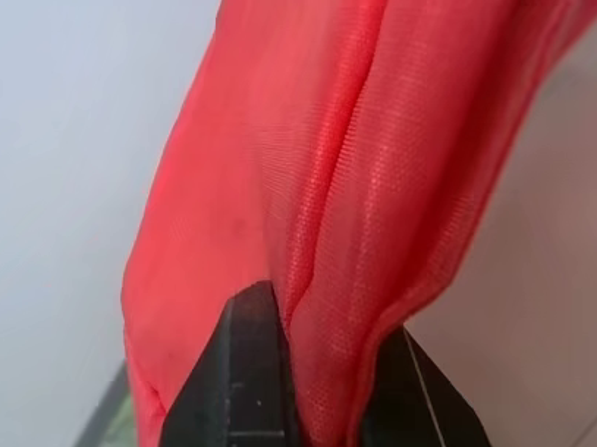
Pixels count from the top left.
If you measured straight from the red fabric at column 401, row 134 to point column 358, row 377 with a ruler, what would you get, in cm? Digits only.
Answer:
3
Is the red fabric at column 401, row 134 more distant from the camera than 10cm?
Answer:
no
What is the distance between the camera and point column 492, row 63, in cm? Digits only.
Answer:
6
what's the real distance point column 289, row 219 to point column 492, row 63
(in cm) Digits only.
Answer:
3
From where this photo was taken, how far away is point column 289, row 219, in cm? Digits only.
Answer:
7
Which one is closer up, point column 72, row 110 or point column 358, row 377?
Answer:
point column 358, row 377
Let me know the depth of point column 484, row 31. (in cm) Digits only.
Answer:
6
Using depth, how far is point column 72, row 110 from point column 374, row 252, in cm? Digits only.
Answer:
45
